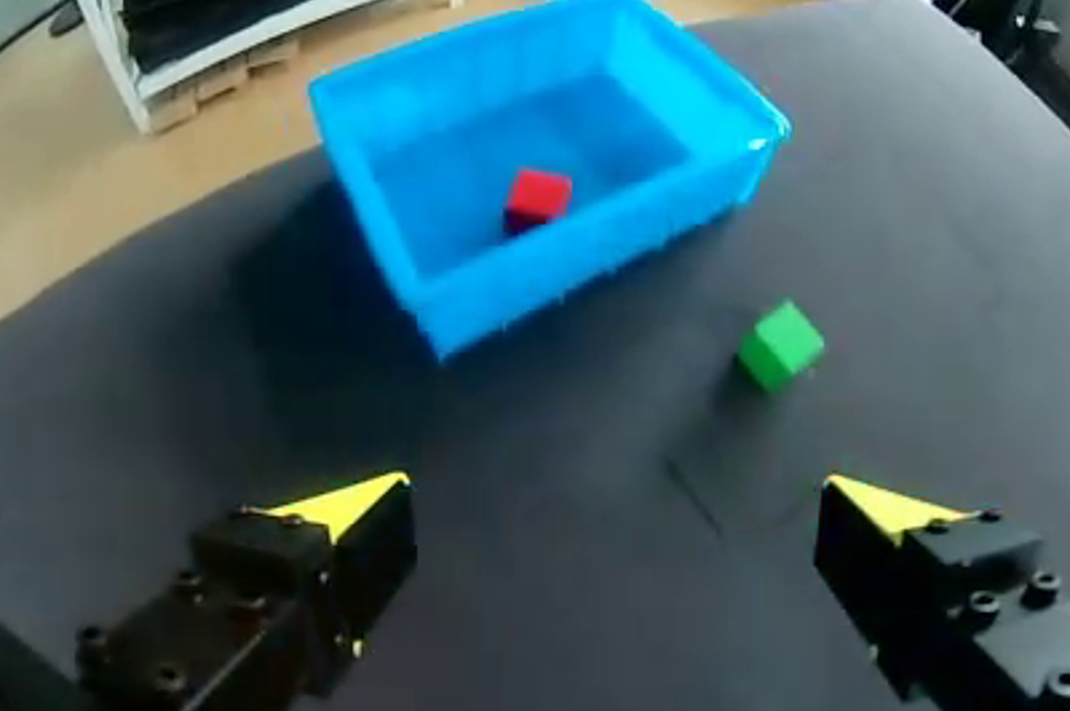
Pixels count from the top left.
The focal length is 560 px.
If you scanned the image starting at its left edge, which would you reach last, the red cube near (536,196) or the green cube near (782,343)?
[A] the green cube
[B] the red cube
A
Which vertical edge of the frame is the closest one to the green cube near (782,343), left or right?
[A] left
[B] right
B
In standard image coordinates, where y grows downward, which of the red cube near (536,196) or the green cube near (782,343) has the smaller y value?
[A] the green cube
[B] the red cube
B
